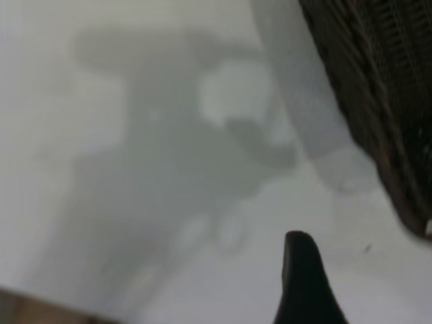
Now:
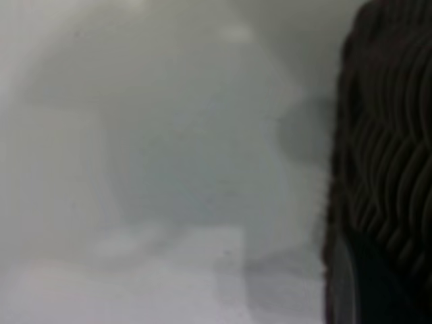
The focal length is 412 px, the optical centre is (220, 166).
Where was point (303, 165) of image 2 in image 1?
[312, 77]
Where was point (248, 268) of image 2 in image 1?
[306, 154]
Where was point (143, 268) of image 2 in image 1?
[244, 171]
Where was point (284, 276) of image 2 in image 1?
[331, 152]
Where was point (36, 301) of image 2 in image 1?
[193, 209]
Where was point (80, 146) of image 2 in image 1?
[189, 108]
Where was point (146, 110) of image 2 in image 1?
[214, 76]
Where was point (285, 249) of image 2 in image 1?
[324, 134]
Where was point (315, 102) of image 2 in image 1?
[303, 38]
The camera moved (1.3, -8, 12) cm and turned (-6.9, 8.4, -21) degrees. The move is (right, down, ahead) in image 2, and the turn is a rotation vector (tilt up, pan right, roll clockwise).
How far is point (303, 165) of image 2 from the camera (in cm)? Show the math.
Same point in image 1: (312, 77)
Lens distortion: small
Without the rotation = (312, 77) rotated by (6.9, -8.4, 21) degrees = (288, 56)
Shift in y = 56 - 165 = -109 px
Pixels from centre = 56 - 166 = -110 px
Depth = (focal length * move down - pixels from centre * move ahead) / shift = (412 * (-8) - (-110) * 12) / (-109) = (-3296 - (-1320)) / (-109) = -1976 / (-109) = 18.1 cm
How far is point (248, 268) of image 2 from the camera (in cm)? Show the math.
Same point in image 1: (306, 154)
Lens distortion: small
Without the rotation = (306, 154) rotated by (6.9, -8.4, 21) degrees = (254, 126)
Shift in y = 126 - 268 = -142 px
Pixels from centre = 126 - 166 = -40 px
Depth = (focal length * move down - pixels from centre * move ahead) / shift = (412 * (-8) - (-40) * 12) / (-142) = (-3296 - (-480)) / (-142) = -2816 / (-142) = 19.8 cm
